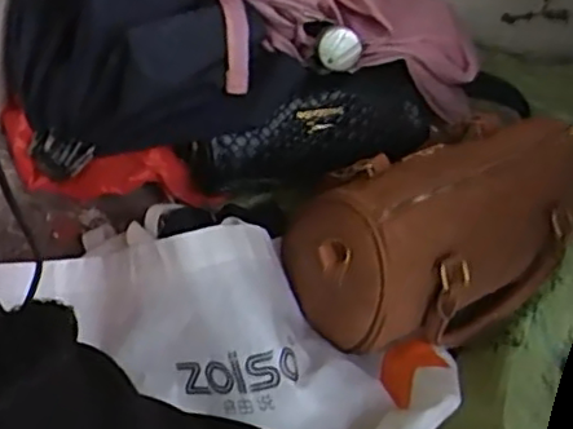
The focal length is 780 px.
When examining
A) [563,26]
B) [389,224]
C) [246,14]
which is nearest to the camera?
[389,224]

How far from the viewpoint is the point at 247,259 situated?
570mm

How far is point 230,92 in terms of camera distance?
2.144 ft

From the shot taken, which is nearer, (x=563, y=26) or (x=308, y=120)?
(x=308, y=120)

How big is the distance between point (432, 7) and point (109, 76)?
1.229ft

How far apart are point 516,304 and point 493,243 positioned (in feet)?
0.23

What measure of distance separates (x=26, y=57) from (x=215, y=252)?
0.936ft

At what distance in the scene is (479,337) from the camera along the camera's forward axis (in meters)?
0.63

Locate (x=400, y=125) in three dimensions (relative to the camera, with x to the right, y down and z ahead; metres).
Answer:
(0.106, -0.083, 0.731)

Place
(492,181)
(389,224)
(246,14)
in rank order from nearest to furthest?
(389,224), (492,181), (246,14)

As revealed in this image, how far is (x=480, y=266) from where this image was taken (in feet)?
2.05

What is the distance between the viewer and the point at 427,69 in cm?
72.3

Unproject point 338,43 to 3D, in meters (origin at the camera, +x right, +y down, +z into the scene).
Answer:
(0.044, -0.146, 0.664)

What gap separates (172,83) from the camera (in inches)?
24.99

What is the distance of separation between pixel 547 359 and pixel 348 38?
12.46 inches

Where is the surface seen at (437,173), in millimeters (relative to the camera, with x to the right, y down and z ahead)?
(115, -31, 594)

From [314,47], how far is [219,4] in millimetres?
92

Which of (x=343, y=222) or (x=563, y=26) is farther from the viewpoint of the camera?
(x=563, y=26)

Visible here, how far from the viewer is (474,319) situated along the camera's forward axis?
0.65 m

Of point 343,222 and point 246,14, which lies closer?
point 343,222

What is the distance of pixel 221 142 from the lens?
2.206 feet

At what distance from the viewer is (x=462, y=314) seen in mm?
650

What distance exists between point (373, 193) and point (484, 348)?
169mm
